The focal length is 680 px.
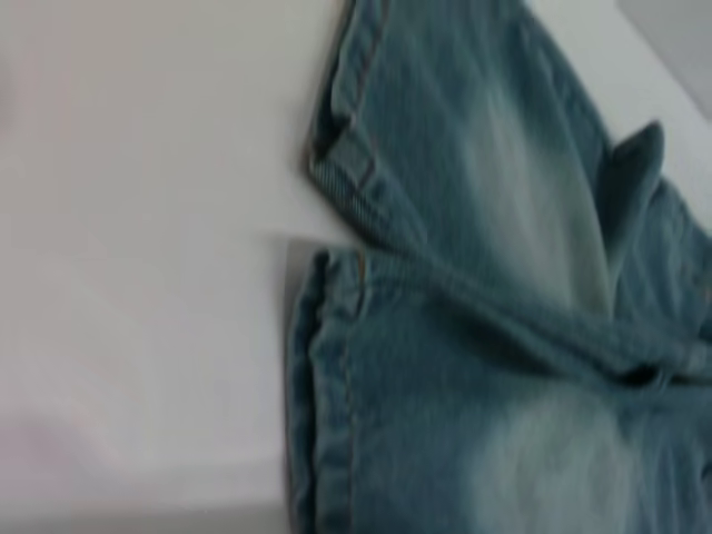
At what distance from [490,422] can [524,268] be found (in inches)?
3.17

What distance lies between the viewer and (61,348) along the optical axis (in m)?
0.153

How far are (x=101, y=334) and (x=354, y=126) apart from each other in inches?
4.09

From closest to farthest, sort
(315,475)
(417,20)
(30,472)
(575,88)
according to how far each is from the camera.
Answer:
1. (30,472)
2. (315,475)
3. (417,20)
4. (575,88)

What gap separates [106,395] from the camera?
15.9 cm

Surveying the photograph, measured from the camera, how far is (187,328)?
0.179m

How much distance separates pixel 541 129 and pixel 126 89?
0.240 m

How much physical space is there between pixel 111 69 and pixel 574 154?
0.266m

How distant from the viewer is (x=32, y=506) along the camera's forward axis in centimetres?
14.3

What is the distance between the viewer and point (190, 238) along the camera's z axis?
184 millimetres

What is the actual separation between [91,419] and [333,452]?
0.251 ft

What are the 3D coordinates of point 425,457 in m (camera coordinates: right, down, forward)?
(0.027, 0.066, 0.240)

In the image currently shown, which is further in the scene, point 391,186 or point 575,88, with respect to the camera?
point 575,88

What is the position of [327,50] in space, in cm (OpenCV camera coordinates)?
(-0.8, -7.8, 24.3)

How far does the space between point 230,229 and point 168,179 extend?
0.023m

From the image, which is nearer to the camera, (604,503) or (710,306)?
(604,503)

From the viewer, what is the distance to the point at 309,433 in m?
0.203

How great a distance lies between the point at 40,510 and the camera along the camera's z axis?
14.4cm

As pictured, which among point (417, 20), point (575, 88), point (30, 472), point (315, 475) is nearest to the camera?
point (30, 472)

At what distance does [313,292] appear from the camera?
21.0 centimetres

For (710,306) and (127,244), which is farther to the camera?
(710,306)

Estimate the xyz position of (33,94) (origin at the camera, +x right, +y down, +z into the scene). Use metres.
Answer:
(-0.073, -0.041, 0.158)

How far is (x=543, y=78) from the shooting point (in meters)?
0.362
